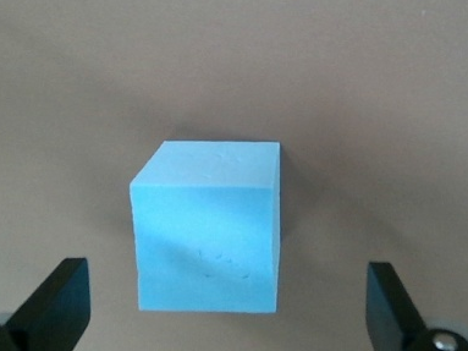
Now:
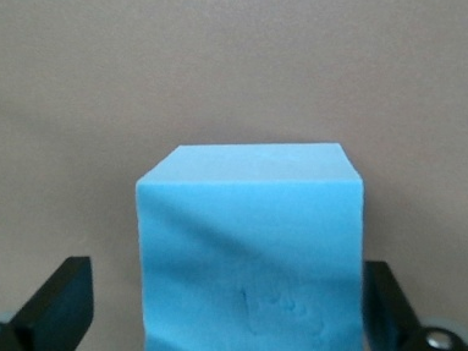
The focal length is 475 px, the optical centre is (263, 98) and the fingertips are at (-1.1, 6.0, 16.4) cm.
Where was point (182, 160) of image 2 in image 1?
[164, 159]
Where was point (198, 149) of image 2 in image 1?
[177, 146]
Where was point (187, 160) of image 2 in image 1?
[167, 160]
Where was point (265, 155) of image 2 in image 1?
[222, 155]
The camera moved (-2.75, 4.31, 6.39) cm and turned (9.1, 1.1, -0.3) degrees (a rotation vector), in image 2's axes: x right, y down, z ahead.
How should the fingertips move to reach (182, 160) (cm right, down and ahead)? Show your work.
Match in image 1: (164, 159)
Lens distortion: small
Without the rotation = (164, 159) rotated by (-9.1, -1.1, 0.3) degrees = (150, 238)
Disparity in y = 238 - 160 = 78 px
Pixels from centre = 238 - 98 = 140 px
Depth = (focal length * move down - pixels from centre * move ahead) / disparity = (475 * 4.31 - 140 * 6.39) / 78 = (2047.25 - 894.6) / 78 = 1152.65 / 78 = 14.8 cm
Right of the camera = (x - centre x) * depth / focal length = (182 - 263) * 14.8 / 475 = -2.5 cm
Down from the camera = (y - centre y) * depth / focal length = (160 - 98) * 14.8 / 475 = 1.9 cm
Offset = (right, down, depth) - fingertips = (-2.5, 1.9, 14.8) - (-1.1, 6.0, 16.4) = (-1.4, -4.1, -1.6) cm
Between the fingers? no
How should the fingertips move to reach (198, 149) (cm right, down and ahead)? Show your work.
Match in image 1: (177, 146)
Lens distortion: small
Without the rotation = (177, 146) rotated by (-9.1, -1.1, 0.3) degrees = (164, 224)
Disparity in y = 224 - 149 = 75 px
Pixels from centre = 224 - 98 = 126 px
Depth = (focal length * move down - pixels from centre * move ahead) / disparity = (475 * 4.31 - 126 * 6.39) / 75 = (2047.25 - 805.14) / 75 = 1242.11 / 75 = 16.6 cm
Right of the camera = (x - centre x) * depth / focal length = (198 - 263) * 16.6 / 475 = -2.3 cm
Down from the camera = (y - centre y) * depth / focal length = (149 - 98) * 16.6 / 475 = 1.8 cm
Offset = (right, down, depth) - fingertips = (-2.3, 1.8, 16.6) - (-1.1, 6.0, 16.4) = (-1.2, -4.2, 0.2) cm
Between the fingers? no
